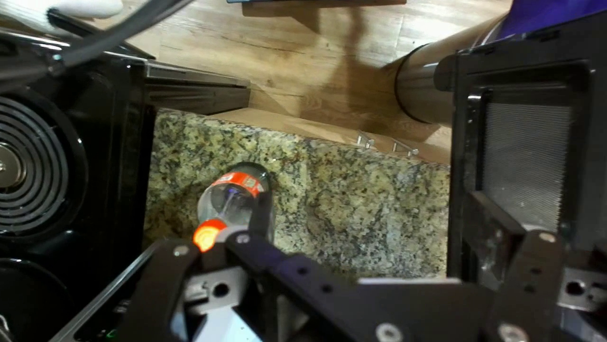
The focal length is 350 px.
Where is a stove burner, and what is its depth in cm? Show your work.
Pixel: (32, 189)
Edge pixels: (34, 111), (34, 227)
Apparent size = 227 − 111 = 116 px
True size ≈ 16.9 cm
Distance = focal length × true size ÷ apparent size = 350 × 16.9 ÷ 116 = 51.0 cm
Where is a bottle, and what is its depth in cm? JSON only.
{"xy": [226, 202], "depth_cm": 43.1}
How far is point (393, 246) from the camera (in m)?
0.56
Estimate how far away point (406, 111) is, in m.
1.33
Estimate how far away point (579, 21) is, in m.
0.27
